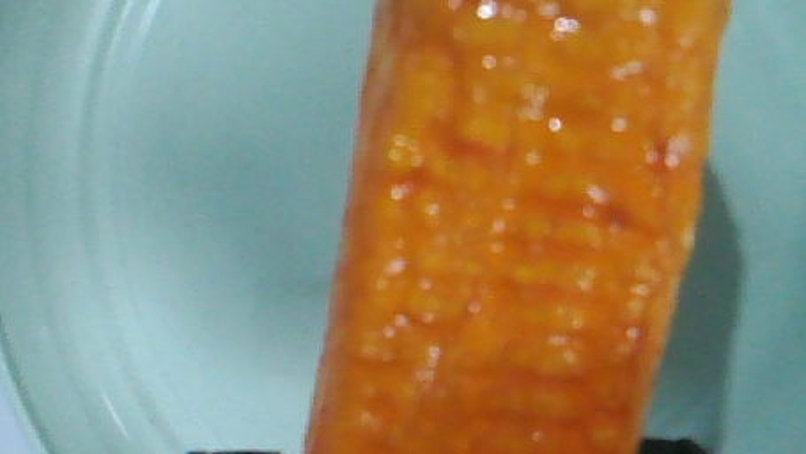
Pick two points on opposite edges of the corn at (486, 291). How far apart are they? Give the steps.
Actual size ≈ 3.5 cm
Edge pixels: (340, 266), (669, 323)
Size in pixels = √((669 - 340)² + (323 - 266)²) = 334 px
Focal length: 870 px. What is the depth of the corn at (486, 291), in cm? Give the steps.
Depth = focal length · actual size / size in pixels = 870 · 3.5 / 334 = 9.1 cm
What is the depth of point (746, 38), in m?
0.156
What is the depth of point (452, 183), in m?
0.086
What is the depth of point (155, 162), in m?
0.188
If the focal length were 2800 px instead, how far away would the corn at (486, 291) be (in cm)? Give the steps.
Depth = focal length · actual size / size in pixels = 2800 · 3.5 / 334 = 29.3 cm
